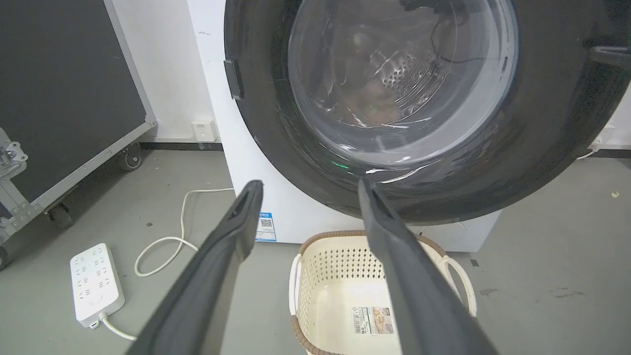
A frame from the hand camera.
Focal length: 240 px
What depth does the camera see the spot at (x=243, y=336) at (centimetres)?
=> 50.3 cm
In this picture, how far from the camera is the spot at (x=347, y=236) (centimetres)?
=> 52.7 cm
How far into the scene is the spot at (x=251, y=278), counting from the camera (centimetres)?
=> 61.4 cm
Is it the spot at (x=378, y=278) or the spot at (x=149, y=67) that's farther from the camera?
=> the spot at (x=149, y=67)
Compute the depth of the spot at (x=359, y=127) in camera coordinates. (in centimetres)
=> 48.3 cm
